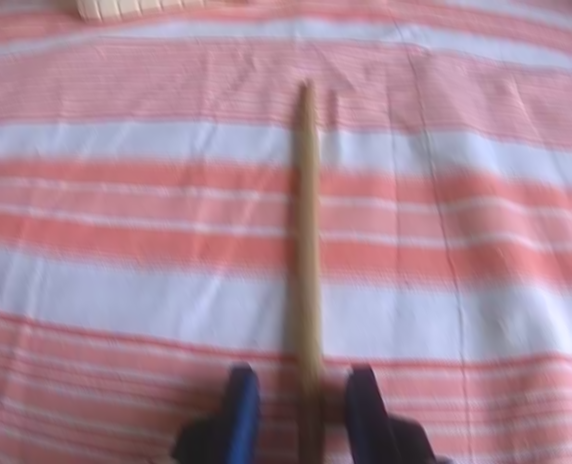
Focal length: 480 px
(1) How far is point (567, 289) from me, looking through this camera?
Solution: 143 millimetres
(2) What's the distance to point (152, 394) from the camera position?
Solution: 124 millimetres
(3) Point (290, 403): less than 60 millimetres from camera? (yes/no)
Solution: no
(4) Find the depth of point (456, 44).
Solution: 262 millimetres
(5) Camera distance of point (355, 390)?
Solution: 104 millimetres
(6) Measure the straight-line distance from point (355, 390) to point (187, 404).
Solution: 47 millimetres
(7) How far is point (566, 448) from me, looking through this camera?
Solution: 105 millimetres
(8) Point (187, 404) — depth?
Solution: 122 millimetres
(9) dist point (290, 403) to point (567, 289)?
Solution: 100 millimetres
